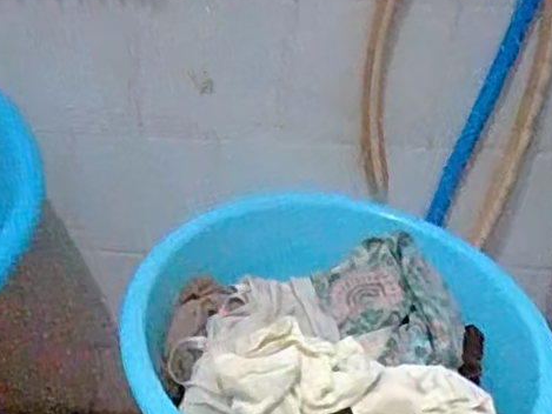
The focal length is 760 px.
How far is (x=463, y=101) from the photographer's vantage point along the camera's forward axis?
0.788 meters

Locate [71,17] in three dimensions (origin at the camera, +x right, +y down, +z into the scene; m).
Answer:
(-0.188, -0.174, 0.690)

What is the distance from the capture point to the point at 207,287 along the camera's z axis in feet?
2.159

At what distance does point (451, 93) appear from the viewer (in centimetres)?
78.5

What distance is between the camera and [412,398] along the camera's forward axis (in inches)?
21.19

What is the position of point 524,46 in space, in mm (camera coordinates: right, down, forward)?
(231, -150, 736)

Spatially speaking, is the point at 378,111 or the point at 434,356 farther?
the point at 378,111

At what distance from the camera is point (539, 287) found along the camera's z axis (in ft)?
2.885

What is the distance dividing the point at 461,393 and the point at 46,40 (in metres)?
0.499

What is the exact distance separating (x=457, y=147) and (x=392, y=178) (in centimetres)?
7.3

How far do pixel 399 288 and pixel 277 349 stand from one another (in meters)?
0.142

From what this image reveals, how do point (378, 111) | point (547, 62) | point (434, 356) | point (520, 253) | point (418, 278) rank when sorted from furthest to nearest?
1. point (520, 253)
2. point (378, 111)
3. point (547, 62)
4. point (418, 278)
5. point (434, 356)

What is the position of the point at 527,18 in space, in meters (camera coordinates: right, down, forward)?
(0.232, -0.174, 0.727)

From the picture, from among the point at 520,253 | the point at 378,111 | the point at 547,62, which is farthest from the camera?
the point at 520,253

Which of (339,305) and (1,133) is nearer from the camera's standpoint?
(339,305)

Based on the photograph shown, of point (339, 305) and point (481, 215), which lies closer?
point (339, 305)

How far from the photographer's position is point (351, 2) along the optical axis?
0.713 metres

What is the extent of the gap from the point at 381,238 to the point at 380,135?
18.1cm

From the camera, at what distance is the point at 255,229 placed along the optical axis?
2.272ft

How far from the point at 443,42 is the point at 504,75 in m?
0.069

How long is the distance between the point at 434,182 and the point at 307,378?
0.352 meters

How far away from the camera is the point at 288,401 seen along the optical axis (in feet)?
1.706

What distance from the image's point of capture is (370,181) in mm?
829
